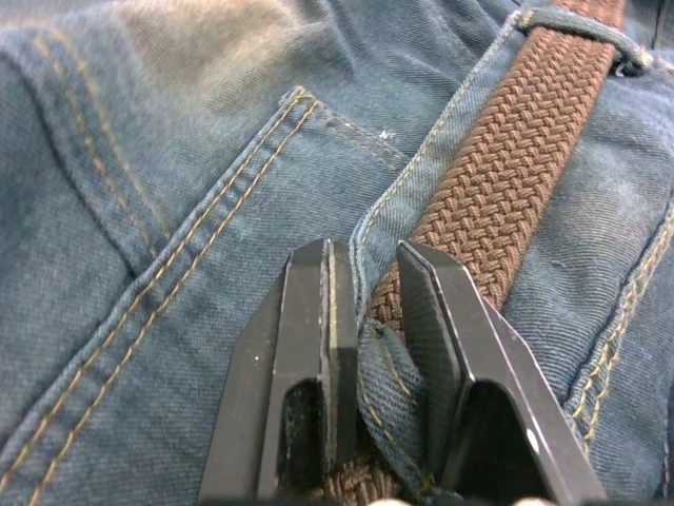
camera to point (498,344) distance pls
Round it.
about 6 cm
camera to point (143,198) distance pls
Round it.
about 9 cm
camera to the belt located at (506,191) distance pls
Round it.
about 11 cm
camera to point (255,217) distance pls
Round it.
about 10 cm
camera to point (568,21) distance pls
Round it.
about 15 cm
